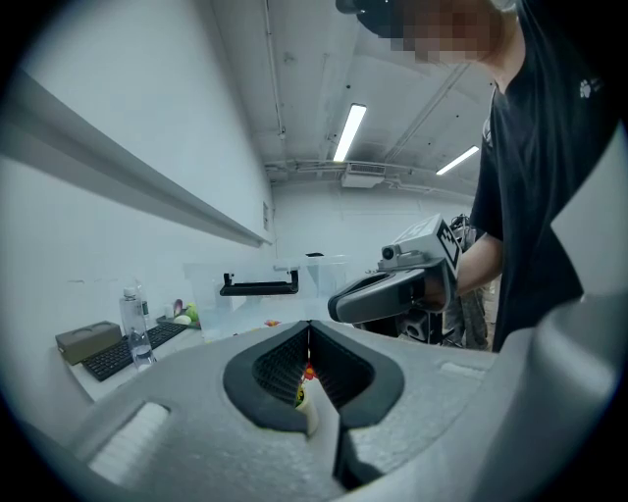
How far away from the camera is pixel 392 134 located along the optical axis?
219.8 cm

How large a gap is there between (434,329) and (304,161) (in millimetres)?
3196

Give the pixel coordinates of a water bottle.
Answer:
[133, 325]

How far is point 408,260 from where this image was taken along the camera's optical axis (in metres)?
0.159

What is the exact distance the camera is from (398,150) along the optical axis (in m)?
2.465

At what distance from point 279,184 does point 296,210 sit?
893mm

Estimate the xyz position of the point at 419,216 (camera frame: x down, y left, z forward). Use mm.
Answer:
(-889, -2991, 3493)

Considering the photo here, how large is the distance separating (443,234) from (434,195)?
5124 millimetres

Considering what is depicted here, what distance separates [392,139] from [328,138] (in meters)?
1.297

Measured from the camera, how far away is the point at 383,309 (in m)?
0.124

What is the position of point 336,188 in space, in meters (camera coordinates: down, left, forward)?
(-1.545, -0.658, 3.639)

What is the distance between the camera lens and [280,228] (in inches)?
144.69

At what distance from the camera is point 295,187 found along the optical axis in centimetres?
370.3

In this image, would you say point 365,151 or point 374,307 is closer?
point 374,307

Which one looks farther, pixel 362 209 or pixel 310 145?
pixel 362 209

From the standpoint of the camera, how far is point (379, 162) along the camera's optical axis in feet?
9.985

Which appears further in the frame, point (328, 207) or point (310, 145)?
point (328, 207)

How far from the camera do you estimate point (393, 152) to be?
2590mm
